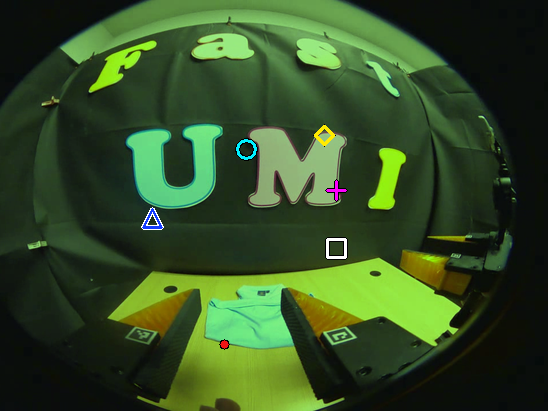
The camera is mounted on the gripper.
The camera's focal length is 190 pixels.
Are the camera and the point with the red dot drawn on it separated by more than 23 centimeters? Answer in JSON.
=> {"value": true}
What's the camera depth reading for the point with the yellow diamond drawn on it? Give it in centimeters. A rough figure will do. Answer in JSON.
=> {"value_cm": 56}
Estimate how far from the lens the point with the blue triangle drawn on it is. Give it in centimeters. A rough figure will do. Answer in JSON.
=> {"value_cm": 50}
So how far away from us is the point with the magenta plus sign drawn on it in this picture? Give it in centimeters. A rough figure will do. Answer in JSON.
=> {"value_cm": 63}
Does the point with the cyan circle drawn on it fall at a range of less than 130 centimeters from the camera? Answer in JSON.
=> {"value": true}
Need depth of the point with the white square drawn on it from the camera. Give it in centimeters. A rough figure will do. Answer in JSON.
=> {"value_cm": 71}
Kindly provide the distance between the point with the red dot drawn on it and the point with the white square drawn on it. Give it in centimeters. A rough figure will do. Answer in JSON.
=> {"value_cm": 57}
